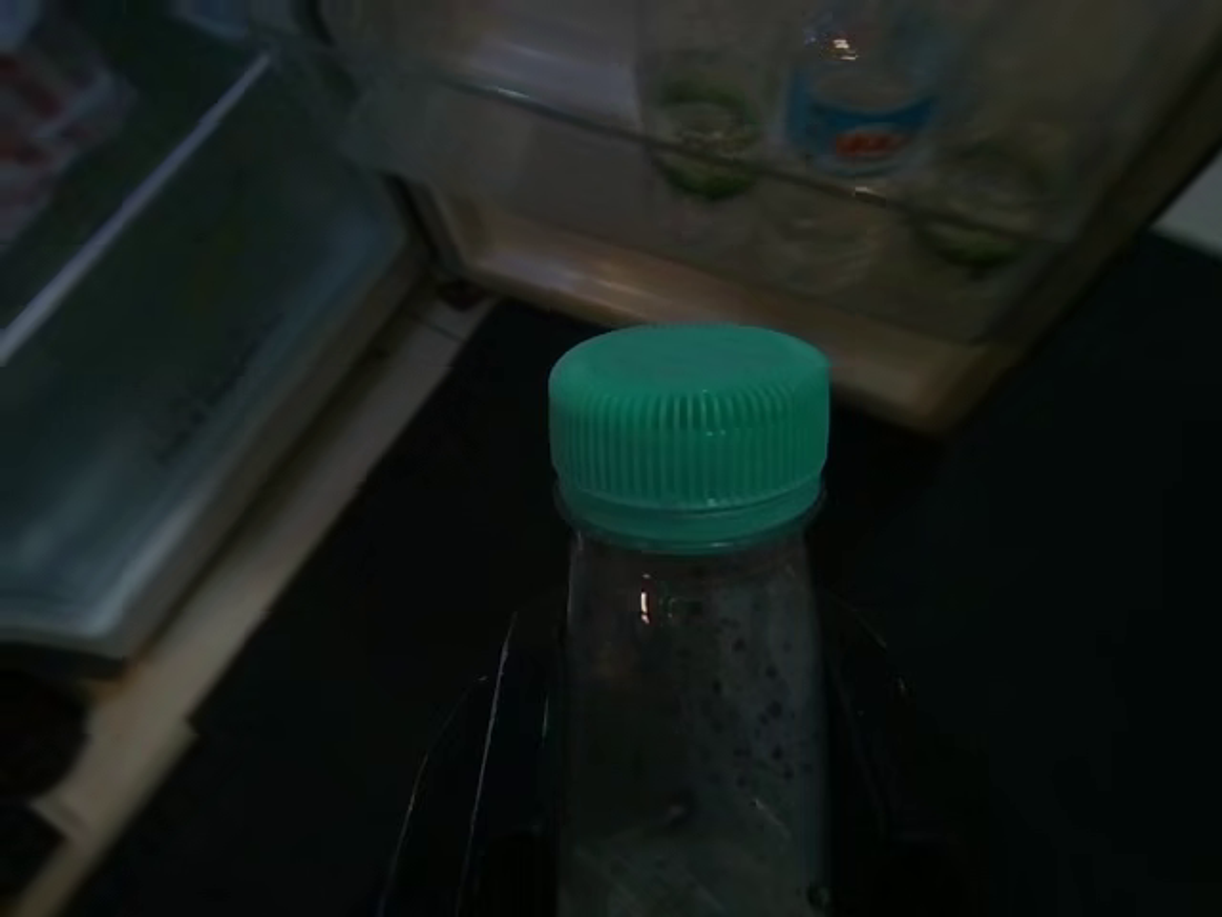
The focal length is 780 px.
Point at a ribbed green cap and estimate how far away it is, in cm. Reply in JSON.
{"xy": [688, 432], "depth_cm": 7.0}
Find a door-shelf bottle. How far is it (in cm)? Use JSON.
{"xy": [871, 117], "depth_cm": 31.6}
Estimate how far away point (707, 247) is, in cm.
42.6
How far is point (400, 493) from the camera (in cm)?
74.3
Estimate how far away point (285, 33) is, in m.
0.538
